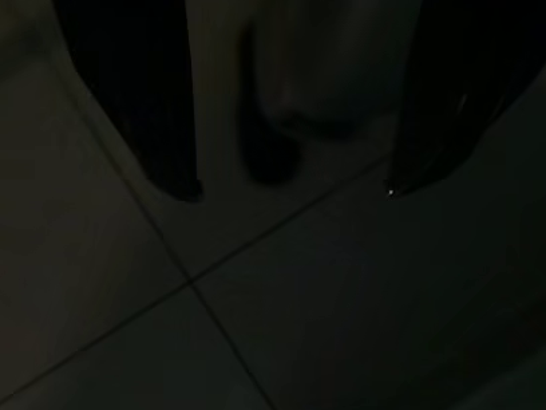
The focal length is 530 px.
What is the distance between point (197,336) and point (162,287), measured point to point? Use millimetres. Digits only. 77
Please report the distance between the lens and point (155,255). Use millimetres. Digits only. 648
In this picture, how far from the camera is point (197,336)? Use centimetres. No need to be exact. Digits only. 66
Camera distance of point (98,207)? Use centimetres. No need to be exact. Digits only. 64
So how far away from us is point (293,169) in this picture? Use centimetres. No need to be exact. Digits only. 66
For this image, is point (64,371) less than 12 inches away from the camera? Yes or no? No
